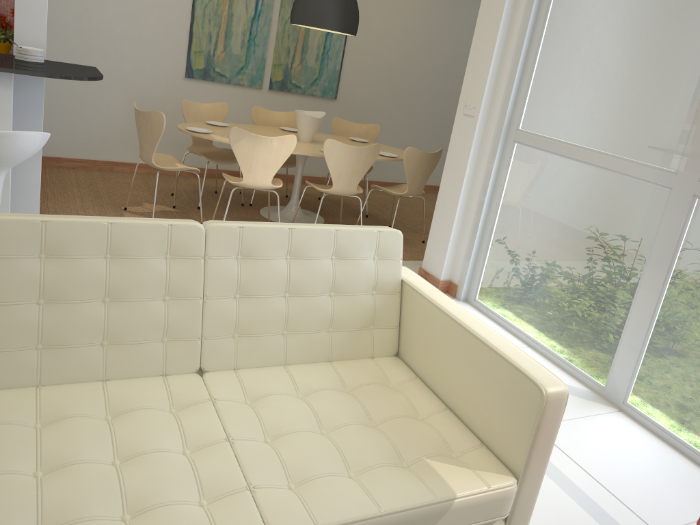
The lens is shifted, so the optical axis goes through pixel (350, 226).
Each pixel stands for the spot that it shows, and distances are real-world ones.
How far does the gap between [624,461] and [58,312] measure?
2.47 metres

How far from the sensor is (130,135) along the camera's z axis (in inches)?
241

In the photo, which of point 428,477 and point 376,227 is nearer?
point 428,477

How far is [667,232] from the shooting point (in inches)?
119

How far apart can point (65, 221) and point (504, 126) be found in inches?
117

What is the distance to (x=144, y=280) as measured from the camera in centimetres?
192

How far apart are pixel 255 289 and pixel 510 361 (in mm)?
878

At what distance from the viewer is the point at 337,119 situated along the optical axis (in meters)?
6.33

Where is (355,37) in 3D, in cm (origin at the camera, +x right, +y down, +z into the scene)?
(7, -215, 686)

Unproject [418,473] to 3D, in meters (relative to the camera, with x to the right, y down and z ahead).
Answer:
(0.20, 0.71, 1.74)

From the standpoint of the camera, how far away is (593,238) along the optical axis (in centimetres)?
343

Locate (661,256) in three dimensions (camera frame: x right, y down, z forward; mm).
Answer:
(1569, 147, 3049)

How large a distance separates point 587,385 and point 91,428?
2726mm

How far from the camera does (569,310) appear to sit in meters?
3.56

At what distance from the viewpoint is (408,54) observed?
23.7ft

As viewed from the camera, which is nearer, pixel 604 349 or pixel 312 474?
pixel 312 474

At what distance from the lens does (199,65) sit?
6183mm

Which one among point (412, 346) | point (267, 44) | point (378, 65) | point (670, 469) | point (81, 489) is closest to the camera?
point (81, 489)

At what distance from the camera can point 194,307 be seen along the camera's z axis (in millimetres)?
1996

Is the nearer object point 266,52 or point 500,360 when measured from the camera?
point 500,360

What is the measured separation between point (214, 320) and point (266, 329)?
192 mm

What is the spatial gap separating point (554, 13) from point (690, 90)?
1097 mm

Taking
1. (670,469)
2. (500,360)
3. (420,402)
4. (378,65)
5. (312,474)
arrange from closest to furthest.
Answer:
1. (312,474)
2. (500,360)
3. (420,402)
4. (670,469)
5. (378,65)
